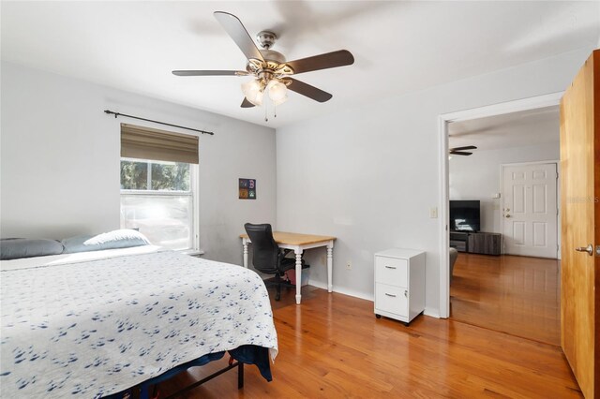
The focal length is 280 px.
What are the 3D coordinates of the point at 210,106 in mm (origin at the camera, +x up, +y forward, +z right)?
(1185, 3605, -1138)

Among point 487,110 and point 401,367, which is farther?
point 487,110

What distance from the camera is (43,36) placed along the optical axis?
6.86ft

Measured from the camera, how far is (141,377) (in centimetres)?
130

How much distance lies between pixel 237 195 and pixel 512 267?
511 centimetres

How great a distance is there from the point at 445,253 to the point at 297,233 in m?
2.10

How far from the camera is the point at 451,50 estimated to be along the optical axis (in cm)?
228

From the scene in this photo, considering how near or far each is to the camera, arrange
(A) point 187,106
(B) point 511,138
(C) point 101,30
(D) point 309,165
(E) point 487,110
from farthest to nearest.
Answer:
(B) point 511,138 > (D) point 309,165 > (A) point 187,106 > (E) point 487,110 > (C) point 101,30

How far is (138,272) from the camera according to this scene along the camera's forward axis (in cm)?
183

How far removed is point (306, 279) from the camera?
4.21 meters

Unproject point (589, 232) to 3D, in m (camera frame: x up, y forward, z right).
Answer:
(-0.19, 1.60, 1.63)

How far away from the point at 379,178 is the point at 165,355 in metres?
2.87

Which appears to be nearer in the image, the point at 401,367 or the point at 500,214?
the point at 401,367

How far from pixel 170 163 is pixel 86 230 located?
116 cm

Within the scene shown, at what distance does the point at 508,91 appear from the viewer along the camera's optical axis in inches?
103

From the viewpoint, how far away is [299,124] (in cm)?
439

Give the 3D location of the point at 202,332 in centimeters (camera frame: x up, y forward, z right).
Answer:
(-73, 156, -53)

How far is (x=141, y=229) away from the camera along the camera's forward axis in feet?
10.8

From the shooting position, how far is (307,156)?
430 centimetres

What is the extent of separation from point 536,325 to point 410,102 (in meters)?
2.60

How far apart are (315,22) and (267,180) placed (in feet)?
9.52

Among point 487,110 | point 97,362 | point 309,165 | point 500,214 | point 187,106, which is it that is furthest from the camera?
point 500,214
